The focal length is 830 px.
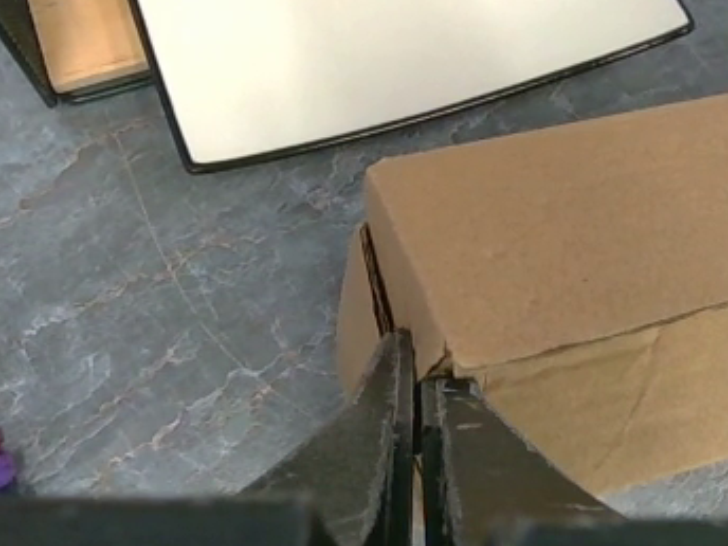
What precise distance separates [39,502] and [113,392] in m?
0.305

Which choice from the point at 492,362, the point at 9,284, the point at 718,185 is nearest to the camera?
the point at 492,362

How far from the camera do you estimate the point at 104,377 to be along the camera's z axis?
1.080 feet

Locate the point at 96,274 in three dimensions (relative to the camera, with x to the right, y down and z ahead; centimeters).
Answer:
(-10.5, 0.0, 33.7)

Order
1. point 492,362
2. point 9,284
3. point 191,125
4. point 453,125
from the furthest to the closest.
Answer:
point 453,125 → point 9,284 → point 191,125 → point 492,362

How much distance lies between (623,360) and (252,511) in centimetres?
11.3

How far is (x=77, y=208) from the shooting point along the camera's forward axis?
343 mm

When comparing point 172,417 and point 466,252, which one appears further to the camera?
point 172,417

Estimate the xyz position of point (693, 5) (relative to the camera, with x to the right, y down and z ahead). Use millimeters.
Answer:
(155, -127, 377)

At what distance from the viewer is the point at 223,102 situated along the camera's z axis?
319 millimetres

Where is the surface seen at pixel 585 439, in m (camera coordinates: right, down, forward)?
(0.040, 0.030, 0.150)

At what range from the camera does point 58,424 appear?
0.325 metres

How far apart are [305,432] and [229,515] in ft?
0.974

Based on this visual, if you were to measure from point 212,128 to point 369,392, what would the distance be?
8.61 inches

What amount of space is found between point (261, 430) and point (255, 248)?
73 mm

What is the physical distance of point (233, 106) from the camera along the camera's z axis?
12.55 inches

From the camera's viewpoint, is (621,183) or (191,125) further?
(191,125)

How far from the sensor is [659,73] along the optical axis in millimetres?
368

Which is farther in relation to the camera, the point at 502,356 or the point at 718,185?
the point at 718,185

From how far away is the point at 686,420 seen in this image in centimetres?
15.4

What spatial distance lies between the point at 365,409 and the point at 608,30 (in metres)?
0.273

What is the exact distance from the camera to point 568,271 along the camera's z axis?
137mm

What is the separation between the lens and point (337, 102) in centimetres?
32.5
